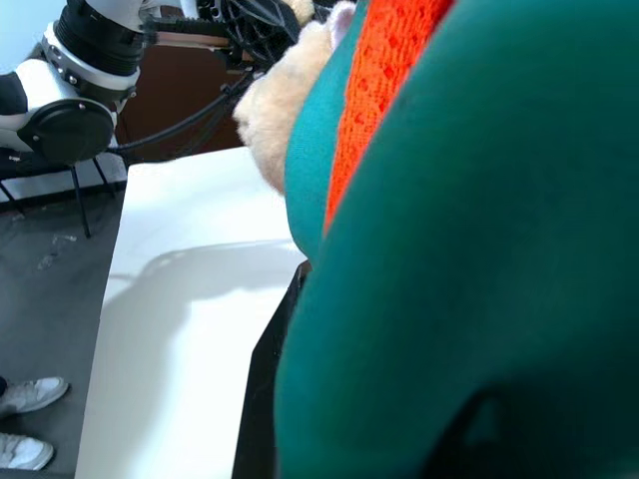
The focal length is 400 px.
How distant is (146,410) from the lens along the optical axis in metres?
0.29

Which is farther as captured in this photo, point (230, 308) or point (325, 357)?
point (230, 308)

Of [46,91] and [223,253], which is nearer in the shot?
[46,91]

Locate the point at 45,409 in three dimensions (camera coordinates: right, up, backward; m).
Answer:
(-0.777, -0.493, -1.122)

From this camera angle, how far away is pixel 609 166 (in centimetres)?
4.9

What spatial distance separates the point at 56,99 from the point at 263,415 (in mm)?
304

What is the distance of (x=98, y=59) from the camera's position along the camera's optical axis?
0.914 feet

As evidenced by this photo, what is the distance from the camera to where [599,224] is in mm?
51

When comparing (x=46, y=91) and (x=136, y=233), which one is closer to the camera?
(x=46, y=91)

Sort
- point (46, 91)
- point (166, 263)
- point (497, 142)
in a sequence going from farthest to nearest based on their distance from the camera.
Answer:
point (166, 263) > point (46, 91) > point (497, 142)

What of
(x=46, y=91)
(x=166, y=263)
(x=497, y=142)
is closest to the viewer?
(x=497, y=142)

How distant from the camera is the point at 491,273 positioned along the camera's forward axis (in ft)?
0.18

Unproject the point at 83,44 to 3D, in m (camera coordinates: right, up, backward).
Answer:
(-0.162, 0.136, -0.272)

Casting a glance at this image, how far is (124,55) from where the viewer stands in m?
0.28

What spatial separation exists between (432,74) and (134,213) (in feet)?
1.83

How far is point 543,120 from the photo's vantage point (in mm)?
47

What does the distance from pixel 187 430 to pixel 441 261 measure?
277mm

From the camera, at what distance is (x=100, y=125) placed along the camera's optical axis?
0.998ft

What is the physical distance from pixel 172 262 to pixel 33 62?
0.23 metres

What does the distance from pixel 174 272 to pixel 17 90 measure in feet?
0.71

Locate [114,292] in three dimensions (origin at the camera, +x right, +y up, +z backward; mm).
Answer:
(-206, -56, -404)

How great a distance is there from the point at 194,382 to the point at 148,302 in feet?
0.39

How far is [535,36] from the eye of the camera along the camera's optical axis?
4.5cm
